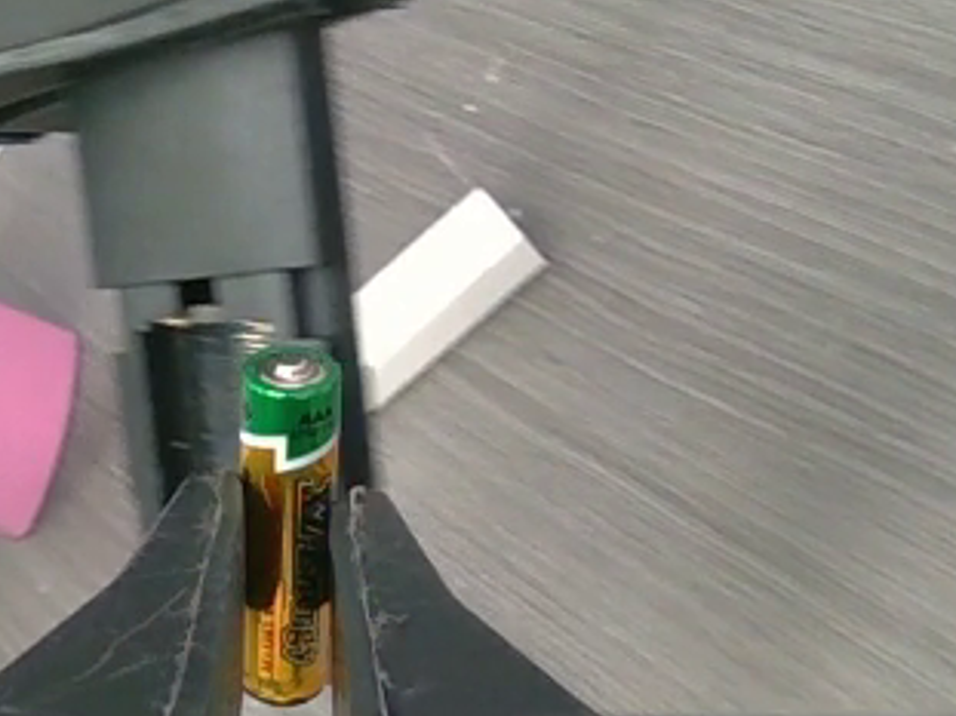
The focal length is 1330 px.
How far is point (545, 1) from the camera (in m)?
0.518
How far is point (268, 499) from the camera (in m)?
0.138
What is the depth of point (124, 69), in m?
0.176
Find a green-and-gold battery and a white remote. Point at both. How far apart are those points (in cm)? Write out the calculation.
Green-and-gold battery: pixel (290, 474), depth ~ 13.7 cm
White remote: pixel (444, 290), depth ~ 45.8 cm
Offset across the image ~ 6.0 cm
Depth offset = 45.8 - 13.7 = 32.1 cm
Total distance = sqrt(offset across the image**2 + depth offset**2) = sqrt(6.0**2 + 32.1**2) = 32.7 cm
